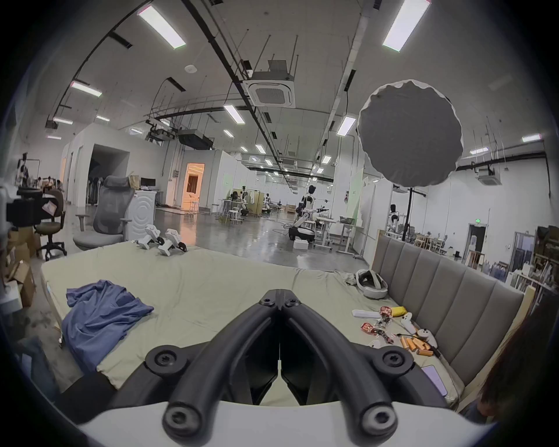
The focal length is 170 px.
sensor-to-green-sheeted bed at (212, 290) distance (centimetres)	71
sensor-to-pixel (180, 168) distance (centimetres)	686
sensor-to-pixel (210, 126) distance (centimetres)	650
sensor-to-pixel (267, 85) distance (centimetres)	254
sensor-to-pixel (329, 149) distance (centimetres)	680
